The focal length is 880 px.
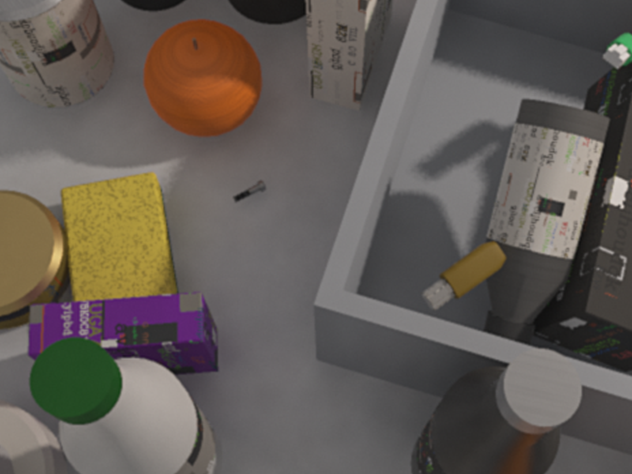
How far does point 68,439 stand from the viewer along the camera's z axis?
39.5 centimetres

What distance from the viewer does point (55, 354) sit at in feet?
1.102

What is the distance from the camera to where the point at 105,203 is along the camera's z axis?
584 mm

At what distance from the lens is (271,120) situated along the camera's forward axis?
24.96 inches

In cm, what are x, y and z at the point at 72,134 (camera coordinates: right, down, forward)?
(-16.9, -7.2, 63.1)

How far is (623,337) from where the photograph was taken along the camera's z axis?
0.503 metres

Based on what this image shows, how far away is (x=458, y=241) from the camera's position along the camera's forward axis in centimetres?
59.5

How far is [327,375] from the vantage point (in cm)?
56.5

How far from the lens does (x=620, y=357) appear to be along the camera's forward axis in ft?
1.760

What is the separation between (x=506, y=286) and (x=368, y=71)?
0.197 m

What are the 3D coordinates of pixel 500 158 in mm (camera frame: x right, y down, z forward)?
(131, -56, 618)

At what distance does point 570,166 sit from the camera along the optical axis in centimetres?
49.5

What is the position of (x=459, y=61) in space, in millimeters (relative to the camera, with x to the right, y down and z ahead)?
(107, -130, 648)

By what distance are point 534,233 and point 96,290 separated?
0.272 m
